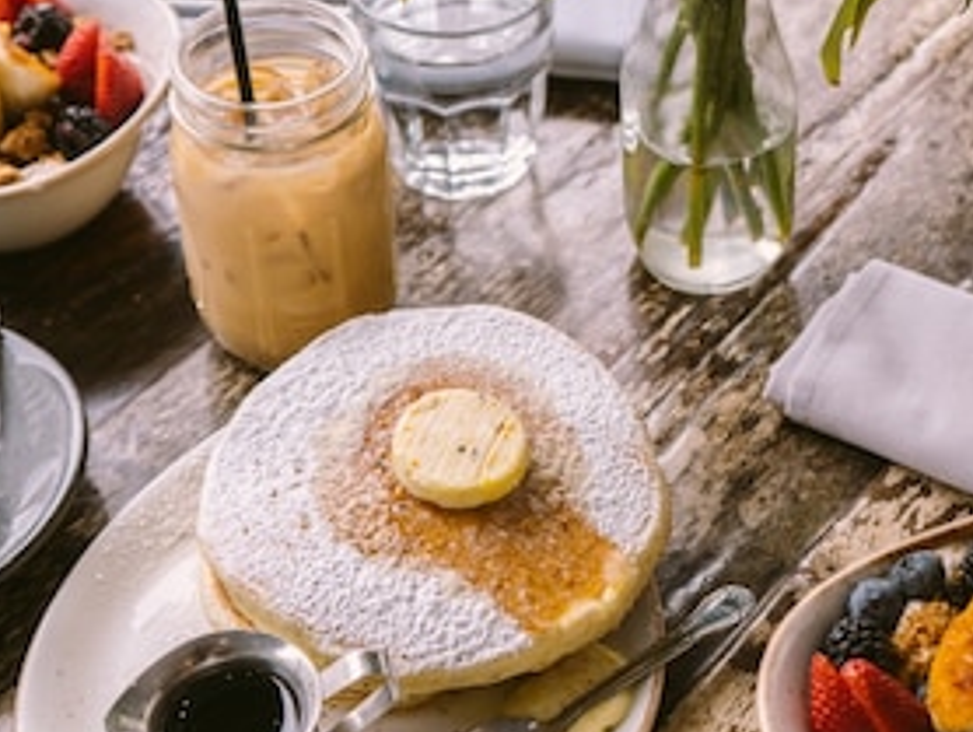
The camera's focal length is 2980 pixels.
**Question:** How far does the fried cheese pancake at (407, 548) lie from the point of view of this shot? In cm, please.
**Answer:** 96.9

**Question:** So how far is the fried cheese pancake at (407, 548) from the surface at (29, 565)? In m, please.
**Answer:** 0.150

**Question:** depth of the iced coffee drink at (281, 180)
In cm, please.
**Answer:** 106.4

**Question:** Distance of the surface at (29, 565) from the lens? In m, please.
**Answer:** 1.032

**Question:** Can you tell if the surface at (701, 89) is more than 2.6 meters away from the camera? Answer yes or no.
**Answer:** no

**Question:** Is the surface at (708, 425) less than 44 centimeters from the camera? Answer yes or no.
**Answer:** no

